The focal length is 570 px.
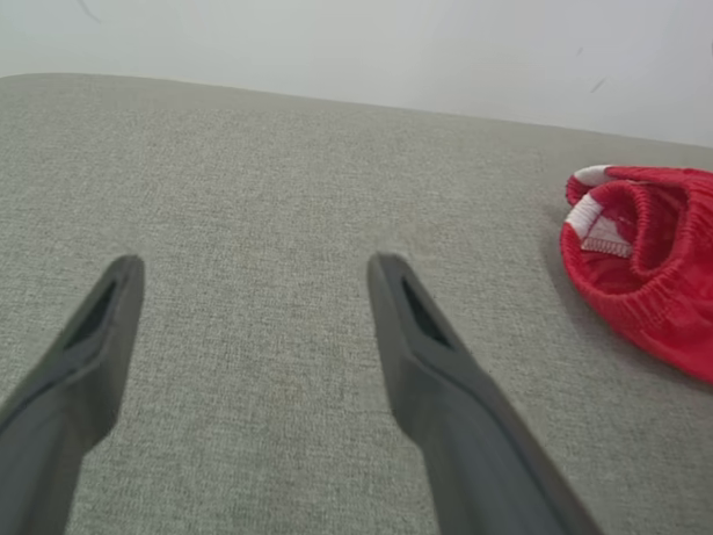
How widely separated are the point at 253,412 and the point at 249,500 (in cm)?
3.0

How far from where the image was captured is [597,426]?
0.223 meters

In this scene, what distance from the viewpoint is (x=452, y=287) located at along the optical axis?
26.3 cm

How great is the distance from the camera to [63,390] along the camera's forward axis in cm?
7.2

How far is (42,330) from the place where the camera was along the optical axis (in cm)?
20.3

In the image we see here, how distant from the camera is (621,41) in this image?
1.977ft

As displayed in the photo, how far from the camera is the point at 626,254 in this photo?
0.269 m

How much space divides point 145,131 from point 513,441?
327 mm

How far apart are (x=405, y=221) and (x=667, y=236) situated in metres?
0.110

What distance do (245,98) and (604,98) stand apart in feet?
1.334

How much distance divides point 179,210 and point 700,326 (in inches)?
8.79

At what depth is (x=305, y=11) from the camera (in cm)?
55.2

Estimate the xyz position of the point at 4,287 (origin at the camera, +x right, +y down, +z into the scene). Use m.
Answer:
(-0.147, 0.010, 0.216)

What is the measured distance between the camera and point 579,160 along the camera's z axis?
0.401m

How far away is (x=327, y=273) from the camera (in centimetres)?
25.6

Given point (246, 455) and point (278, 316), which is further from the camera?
point (278, 316)

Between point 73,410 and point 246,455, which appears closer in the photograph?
point 73,410

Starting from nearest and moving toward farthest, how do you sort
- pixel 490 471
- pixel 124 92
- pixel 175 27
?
1. pixel 490 471
2. pixel 124 92
3. pixel 175 27

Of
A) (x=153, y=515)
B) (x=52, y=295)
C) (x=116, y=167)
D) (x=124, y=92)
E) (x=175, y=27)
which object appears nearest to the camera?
(x=153, y=515)

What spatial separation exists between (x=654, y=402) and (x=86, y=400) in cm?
22.0

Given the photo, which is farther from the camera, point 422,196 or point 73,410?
point 422,196

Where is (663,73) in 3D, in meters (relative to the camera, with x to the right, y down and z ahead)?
(0.311, -0.200, 0.625)

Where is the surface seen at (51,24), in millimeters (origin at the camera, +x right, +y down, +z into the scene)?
(-320, -257, 531)
